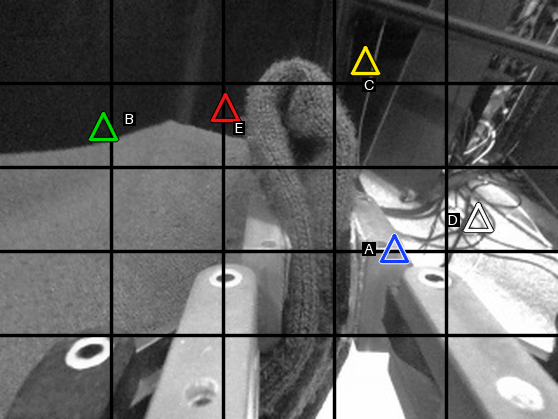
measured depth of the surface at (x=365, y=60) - 4.0 feet
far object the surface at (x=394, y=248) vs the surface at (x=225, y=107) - the surface at (x=225, y=107)
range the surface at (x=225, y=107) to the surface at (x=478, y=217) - 3.7 feet
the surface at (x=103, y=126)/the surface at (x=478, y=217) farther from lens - the surface at (x=478, y=217)
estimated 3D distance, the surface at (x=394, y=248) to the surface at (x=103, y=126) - 2.9 feet
